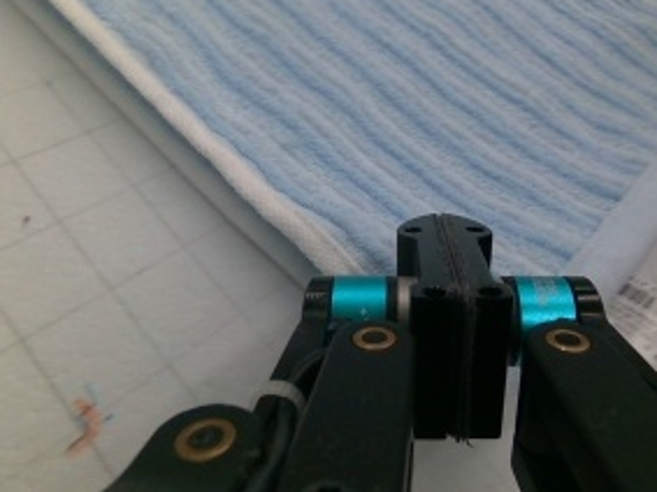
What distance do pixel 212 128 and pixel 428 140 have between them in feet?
0.23

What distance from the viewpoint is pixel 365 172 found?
0.510ft

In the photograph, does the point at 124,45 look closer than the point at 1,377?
No

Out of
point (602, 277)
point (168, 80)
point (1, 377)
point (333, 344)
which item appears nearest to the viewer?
point (333, 344)

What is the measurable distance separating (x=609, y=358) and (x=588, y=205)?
0.12 metres

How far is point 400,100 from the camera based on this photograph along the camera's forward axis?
176 mm

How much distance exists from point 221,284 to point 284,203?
0.03 m

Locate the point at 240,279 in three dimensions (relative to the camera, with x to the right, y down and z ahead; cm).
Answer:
(-2.2, 0.8, 13.1)

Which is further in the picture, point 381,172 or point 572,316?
point 381,172

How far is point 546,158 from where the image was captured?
172mm

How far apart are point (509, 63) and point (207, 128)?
0.13m

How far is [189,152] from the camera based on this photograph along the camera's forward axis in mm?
151

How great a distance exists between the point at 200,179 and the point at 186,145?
0.54 inches

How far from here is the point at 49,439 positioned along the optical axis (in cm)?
10.7

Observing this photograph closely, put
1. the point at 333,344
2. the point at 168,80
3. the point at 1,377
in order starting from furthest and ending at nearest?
the point at 168,80 → the point at 1,377 → the point at 333,344

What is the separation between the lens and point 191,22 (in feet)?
0.60

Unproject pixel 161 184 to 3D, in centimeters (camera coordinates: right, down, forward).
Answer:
(-4.5, -1.7, 14.4)

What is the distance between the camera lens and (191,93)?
162mm

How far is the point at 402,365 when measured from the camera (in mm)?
66

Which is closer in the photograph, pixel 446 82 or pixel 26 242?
pixel 26 242

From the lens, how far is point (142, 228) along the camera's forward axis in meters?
0.14

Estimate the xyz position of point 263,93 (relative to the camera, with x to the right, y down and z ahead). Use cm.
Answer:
(-2.1, -4.9, 16.5)
